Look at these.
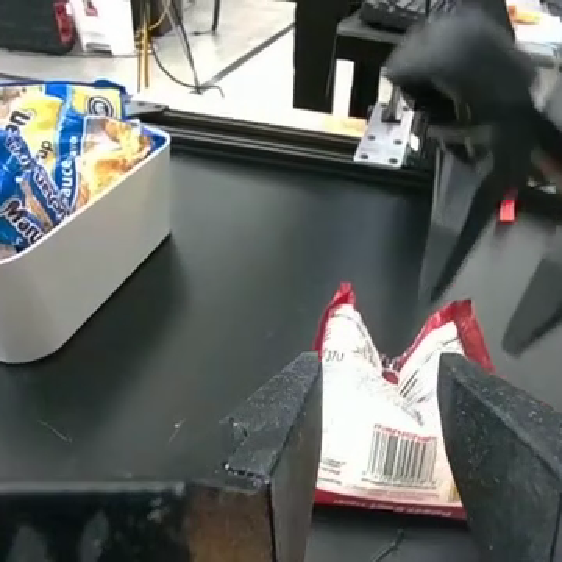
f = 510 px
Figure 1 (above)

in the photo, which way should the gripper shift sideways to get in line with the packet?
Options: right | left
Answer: right
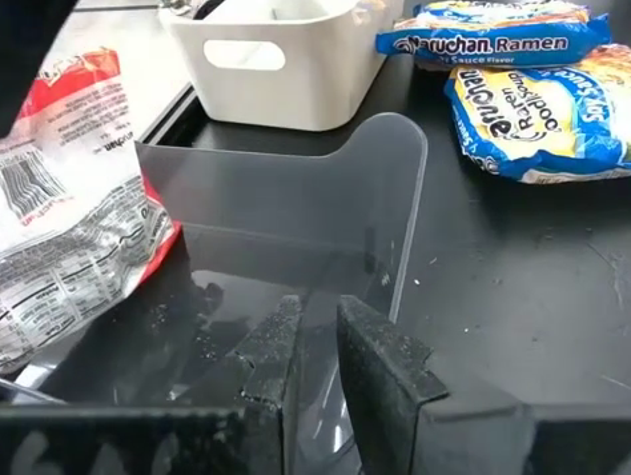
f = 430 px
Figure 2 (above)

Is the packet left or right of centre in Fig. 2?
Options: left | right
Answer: right
